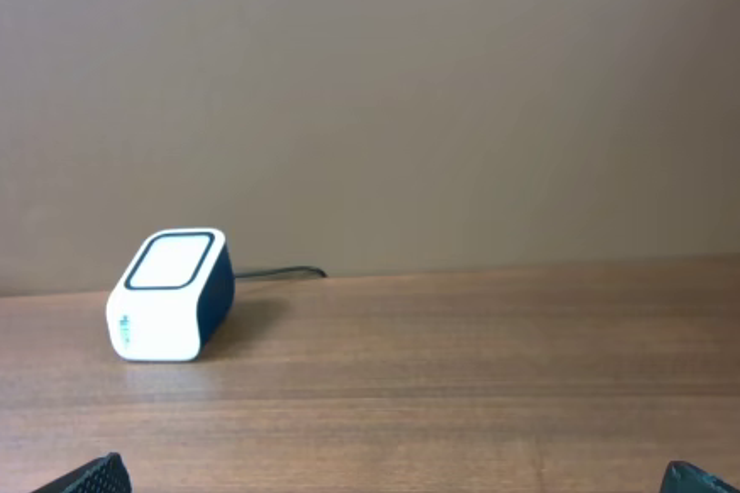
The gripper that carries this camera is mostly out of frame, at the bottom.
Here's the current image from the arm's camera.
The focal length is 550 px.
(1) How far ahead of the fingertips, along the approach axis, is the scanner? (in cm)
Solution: For the fingertips to be even with the scanner, the arm must advance 36.9 cm.
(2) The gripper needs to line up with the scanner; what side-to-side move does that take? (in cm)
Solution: The TCP must translate sideways to align with the scanner, by 20.2 cm to the left.
